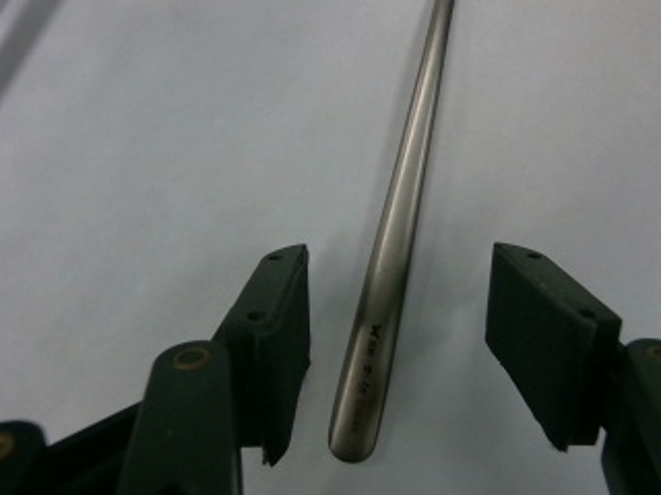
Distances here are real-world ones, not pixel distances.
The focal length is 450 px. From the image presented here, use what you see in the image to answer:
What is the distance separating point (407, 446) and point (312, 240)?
0.203 ft

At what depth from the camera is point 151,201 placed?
124 millimetres

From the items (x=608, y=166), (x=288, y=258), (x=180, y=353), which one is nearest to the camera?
(x=180, y=353)

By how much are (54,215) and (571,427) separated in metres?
0.132

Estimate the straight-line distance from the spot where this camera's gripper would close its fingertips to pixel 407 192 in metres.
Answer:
0.023

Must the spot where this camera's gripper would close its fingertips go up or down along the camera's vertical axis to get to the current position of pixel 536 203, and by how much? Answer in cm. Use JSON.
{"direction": "up", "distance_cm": 2.0}

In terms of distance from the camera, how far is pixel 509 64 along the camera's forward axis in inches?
4.55

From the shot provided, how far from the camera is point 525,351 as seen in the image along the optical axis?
8.2cm

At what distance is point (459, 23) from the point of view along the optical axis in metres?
0.116

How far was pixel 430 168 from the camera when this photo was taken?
118mm

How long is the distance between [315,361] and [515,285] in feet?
0.195

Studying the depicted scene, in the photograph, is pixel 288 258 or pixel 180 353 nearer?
pixel 180 353

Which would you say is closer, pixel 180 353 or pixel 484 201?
pixel 180 353

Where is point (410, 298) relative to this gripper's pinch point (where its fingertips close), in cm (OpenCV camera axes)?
(0.4, 0.6, 0.7)

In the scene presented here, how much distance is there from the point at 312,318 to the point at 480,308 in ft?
0.148

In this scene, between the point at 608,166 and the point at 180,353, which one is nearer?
the point at 180,353

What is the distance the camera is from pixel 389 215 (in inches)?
4.68

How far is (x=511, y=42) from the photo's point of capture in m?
0.115

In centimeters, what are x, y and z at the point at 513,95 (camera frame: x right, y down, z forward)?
(4.9, -4.0, 11.6)

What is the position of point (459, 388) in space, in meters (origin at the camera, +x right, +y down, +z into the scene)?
(0.035, 0.038, 0.119)

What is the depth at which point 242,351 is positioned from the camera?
0.069 m

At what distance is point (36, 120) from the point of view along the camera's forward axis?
125 mm

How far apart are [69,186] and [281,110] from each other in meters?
0.061

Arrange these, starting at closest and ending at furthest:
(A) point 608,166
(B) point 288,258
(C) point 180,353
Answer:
(C) point 180,353
(B) point 288,258
(A) point 608,166

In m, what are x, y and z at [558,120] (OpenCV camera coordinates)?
(0.061, -0.034, 0.115)

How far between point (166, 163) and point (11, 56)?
0.164 feet

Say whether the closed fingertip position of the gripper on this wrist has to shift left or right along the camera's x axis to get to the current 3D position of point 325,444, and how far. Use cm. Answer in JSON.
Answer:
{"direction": "left", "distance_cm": 1.9}
